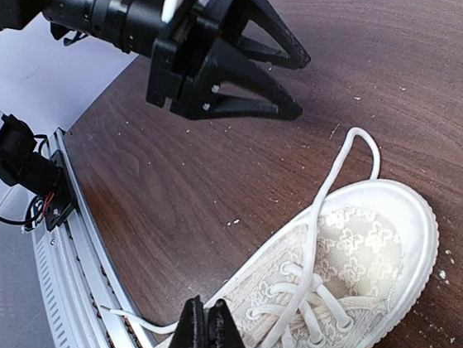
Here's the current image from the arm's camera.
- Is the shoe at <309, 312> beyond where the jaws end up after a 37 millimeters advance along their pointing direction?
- no
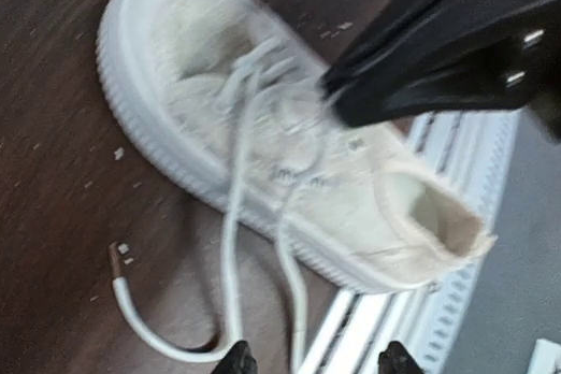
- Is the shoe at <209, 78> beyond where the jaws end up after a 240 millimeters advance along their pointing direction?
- no
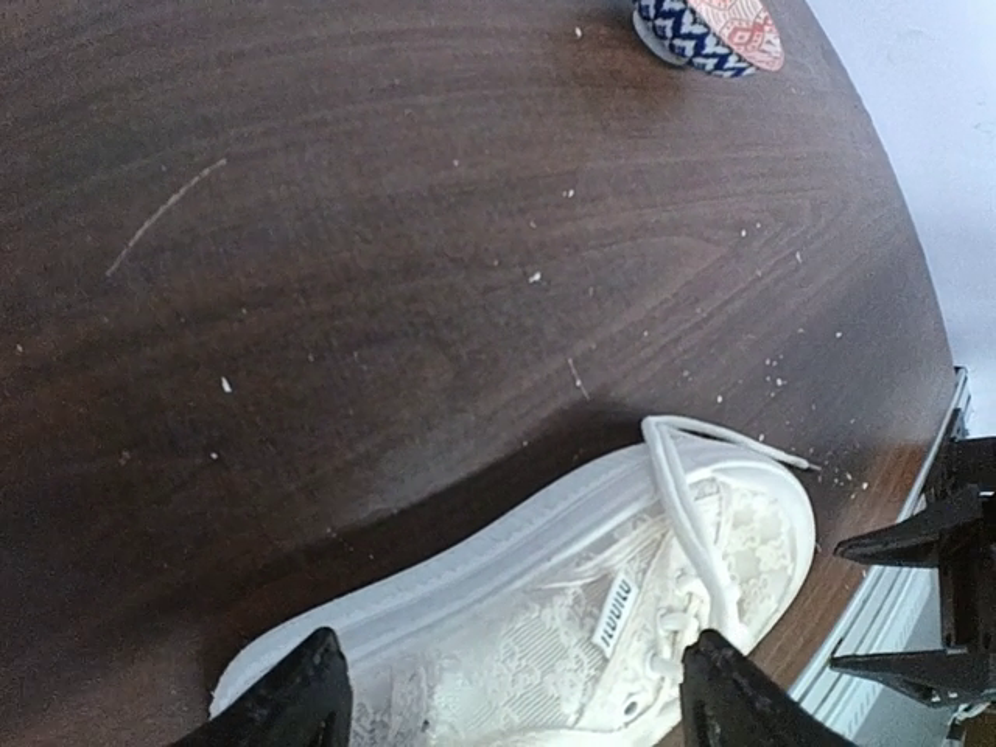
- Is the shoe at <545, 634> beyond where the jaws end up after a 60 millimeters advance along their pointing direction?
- no
